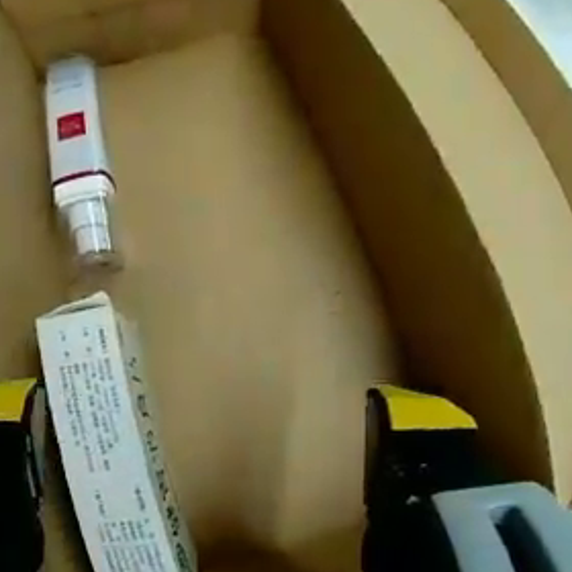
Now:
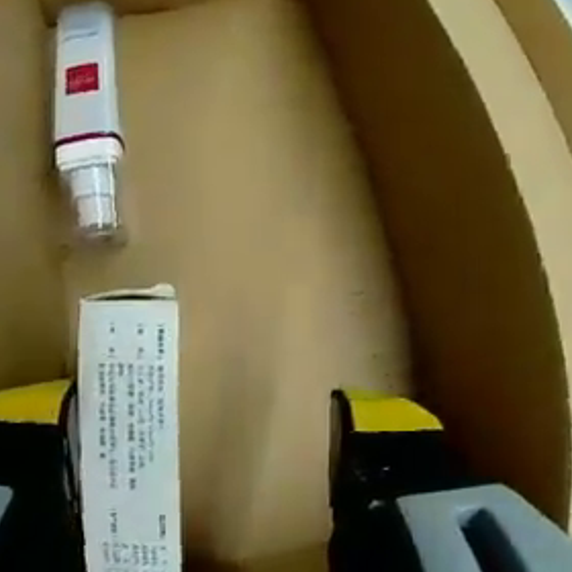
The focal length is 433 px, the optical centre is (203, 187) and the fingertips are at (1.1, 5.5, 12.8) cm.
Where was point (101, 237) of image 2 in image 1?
[98, 262]
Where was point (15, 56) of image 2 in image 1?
[12, 110]
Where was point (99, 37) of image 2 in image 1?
[83, 88]
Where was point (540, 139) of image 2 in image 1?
[497, 137]
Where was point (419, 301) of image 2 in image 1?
[394, 295]
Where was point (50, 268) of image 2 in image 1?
[56, 292]
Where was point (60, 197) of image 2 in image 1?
[60, 230]
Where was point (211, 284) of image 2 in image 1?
[201, 296]
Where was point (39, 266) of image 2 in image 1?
[47, 290]
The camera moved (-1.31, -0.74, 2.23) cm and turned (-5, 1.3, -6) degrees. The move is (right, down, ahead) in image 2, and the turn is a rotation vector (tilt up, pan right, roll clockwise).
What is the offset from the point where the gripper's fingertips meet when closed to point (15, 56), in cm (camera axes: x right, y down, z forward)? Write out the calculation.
In image 1: (12, 110)
Lens distortion: too large to triangulate
Depth by eye ≈ 15.6 cm
Right of the camera ≈ -7.5 cm
Down from the camera ≈ -5.3 cm
From the fingertips = (right, down, depth) − fingertips = (-7.5, -5.3, 15.6) − (1.1, 5.5, 12.8) = (-8.6, -10.8, 2.8) cm
Is that point where the fingertips would close? no
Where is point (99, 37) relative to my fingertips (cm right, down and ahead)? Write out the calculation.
In image 1: (83, 88)
Lens distortion: too large to triangulate
Depth by eye ≈ 18.8 cm
Right of the camera ≈ -4.8 cm
Down from the camera ≈ -7.0 cm
From the fingertips = (right, down, depth) − fingertips = (-4.8, -7.0, 18.8) − (1.1, 5.5, 12.8) = (-5.9, -12.5, 6.0) cm
Is that point where the fingertips would close? no
